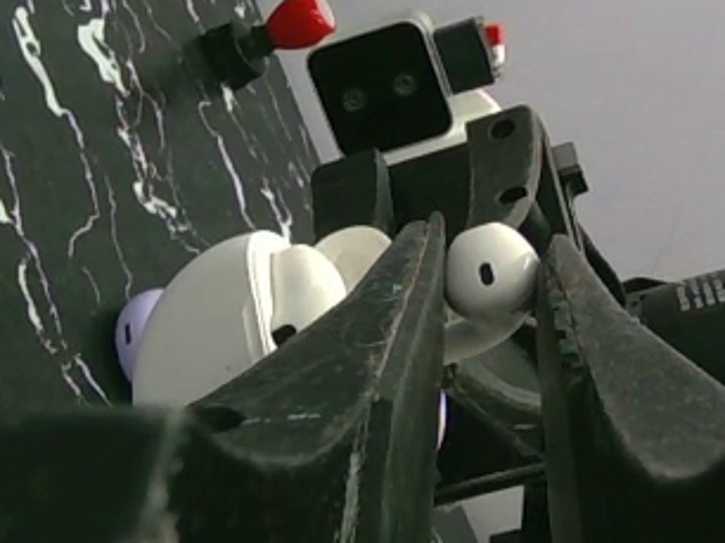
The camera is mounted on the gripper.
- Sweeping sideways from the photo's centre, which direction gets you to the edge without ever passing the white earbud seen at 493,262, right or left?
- left
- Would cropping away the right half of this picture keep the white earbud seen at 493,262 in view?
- no
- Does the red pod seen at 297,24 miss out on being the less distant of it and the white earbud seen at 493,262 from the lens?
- yes
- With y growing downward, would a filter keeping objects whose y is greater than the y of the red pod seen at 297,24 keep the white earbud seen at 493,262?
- yes
